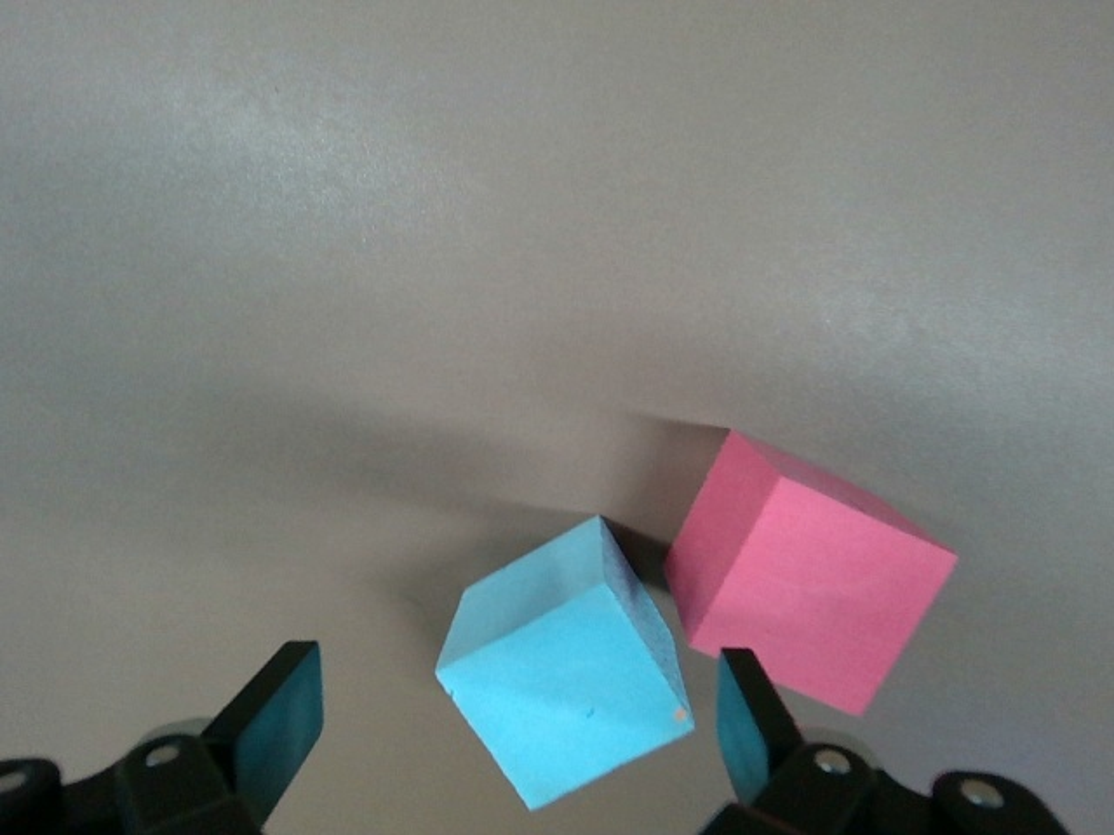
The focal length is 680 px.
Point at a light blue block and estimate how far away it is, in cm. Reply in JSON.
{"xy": [561, 661], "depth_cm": 20.6}
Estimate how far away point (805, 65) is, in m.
0.221
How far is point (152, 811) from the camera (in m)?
0.090
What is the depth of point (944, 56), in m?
0.219
